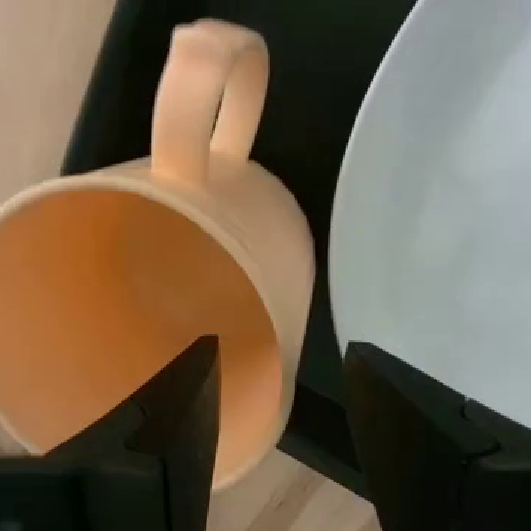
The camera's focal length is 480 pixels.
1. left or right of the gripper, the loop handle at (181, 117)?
Left
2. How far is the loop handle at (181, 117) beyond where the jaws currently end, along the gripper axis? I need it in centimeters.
2.4 centimeters
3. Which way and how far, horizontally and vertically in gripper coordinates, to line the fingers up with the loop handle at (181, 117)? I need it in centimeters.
2.4 centimeters to the left, then 5.1 centimeters up
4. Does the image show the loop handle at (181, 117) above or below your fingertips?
Above
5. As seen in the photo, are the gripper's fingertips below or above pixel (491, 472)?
Above
